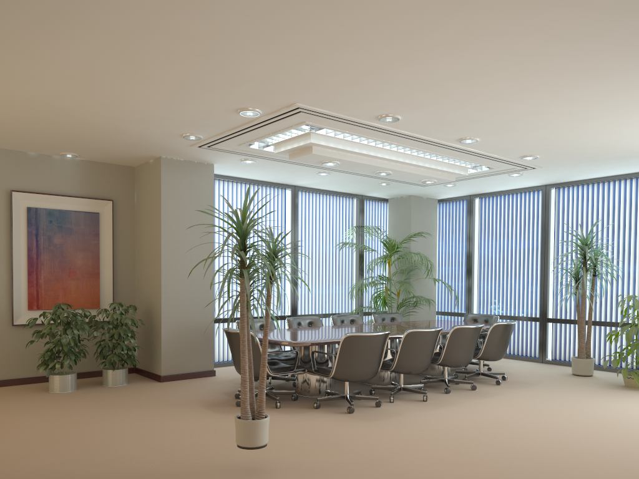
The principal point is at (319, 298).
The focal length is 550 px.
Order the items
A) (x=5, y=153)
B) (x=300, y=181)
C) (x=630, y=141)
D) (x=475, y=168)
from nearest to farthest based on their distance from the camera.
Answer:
1. (x=630, y=141)
2. (x=5, y=153)
3. (x=475, y=168)
4. (x=300, y=181)

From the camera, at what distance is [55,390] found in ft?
22.0

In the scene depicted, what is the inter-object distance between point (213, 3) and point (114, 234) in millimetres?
5251

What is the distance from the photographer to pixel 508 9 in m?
3.32

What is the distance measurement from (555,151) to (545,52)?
3305 mm

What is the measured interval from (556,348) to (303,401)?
5.25 metres

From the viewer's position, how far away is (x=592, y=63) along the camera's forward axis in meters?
4.14

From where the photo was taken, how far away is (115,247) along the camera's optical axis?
26.0 feet

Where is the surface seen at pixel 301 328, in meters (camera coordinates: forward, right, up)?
(7.37, -0.24, -0.41)

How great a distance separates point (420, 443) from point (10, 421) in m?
3.92

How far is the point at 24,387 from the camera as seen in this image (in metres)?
7.06

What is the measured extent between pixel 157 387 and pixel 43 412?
1596 mm

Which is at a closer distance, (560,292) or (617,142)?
(617,142)

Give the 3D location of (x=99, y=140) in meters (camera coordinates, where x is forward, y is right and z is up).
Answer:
(6.53, -2.61, 1.87)

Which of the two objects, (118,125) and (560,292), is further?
(560,292)

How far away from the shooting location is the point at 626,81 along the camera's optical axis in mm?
4499

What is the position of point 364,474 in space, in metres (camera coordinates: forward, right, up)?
(3.96, 0.33, -1.27)

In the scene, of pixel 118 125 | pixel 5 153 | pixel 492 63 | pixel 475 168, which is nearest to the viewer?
pixel 492 63

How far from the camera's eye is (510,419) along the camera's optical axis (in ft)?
18.3

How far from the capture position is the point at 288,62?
4.16m

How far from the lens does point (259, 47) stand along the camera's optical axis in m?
3.89

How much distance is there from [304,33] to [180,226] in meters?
4.36

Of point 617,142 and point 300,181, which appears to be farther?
point 300,181
